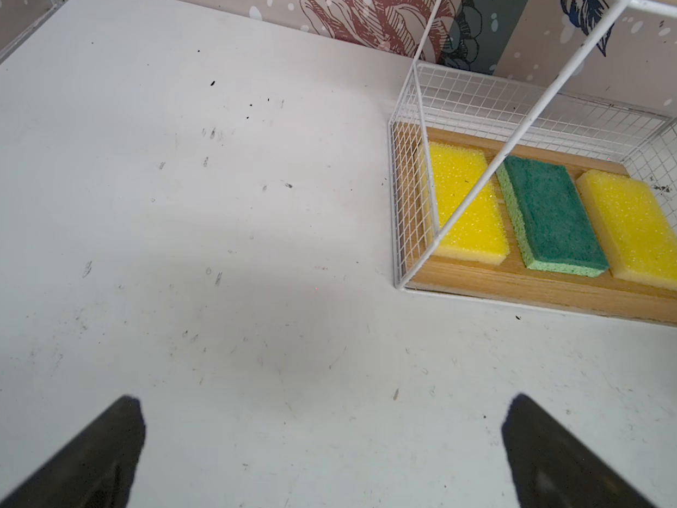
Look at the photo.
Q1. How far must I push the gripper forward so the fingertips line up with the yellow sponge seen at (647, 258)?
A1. The fingertips would draw even with the yellow sponge seen at (647, 258) after a forward move of 21.7 centimeters.

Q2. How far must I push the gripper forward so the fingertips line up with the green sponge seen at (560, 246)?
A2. The fingertips would draw even with the green sponge seen at (560, 246) after a forward move of 21.4 centimeters.

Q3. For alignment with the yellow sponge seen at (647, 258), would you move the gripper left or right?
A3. To grasp the yellow sponge seen at (647, 258), the jaws have to slide right.

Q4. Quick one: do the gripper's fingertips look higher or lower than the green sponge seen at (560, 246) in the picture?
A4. In the picture, the gripper's fingertips appear lower than the green sponge seen at (560, 246).

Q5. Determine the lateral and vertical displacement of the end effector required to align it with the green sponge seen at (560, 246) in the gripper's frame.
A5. In the gripper's frame, pointing the fingers straight at the green sponge seen at (560, 246) calls for a shift of 21.9 centimeters right and 9.4 centimeters down.

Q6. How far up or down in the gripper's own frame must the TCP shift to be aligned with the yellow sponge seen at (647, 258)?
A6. The up/down offset of the yellow sponge seen at (647, 258) from the tool axis, in the gripper's own frame, is 10.9 centimeters down.

